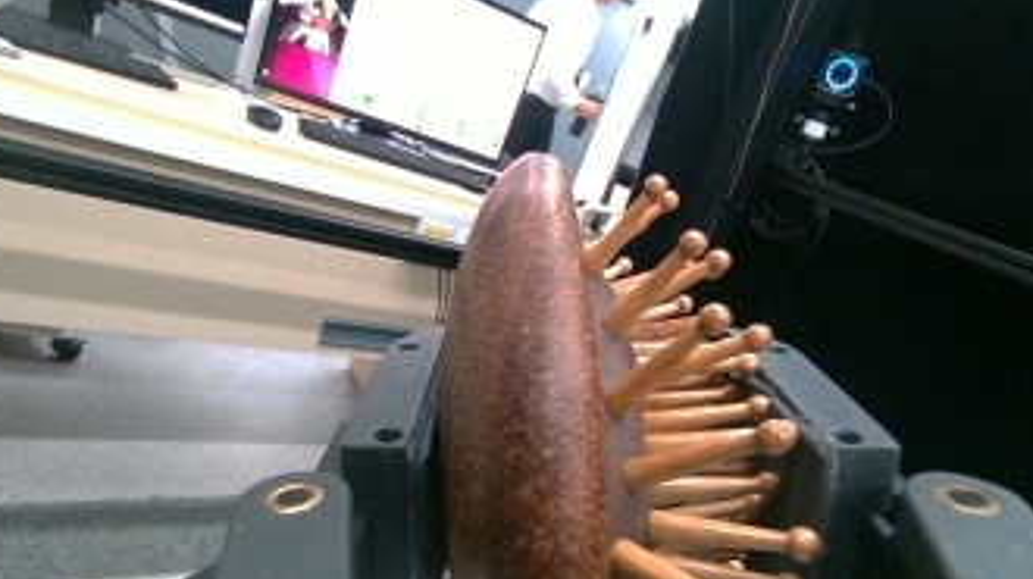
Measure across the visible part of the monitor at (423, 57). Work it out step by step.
True size ≈ 63.1 cm
Edge pixels: (259, 7), (522, 88)
Size in pixels = √((522 − 259)² + (88 − 7)²) = 275 px
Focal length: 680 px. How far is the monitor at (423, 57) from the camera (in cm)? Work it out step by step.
Distance from the camera = focal length × true size ÷ size in pixels = 680 × 63.1 ÷ 275 = 156.0 cm
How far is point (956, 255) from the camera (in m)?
1.073
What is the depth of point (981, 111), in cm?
109.2
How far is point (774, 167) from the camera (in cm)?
132.5
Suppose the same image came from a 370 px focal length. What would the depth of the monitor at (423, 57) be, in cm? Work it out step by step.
Distance from the camera = focal length × true size ÷ size in pixels = 370 × 63.1 ÷ 275 = 84.9 cm
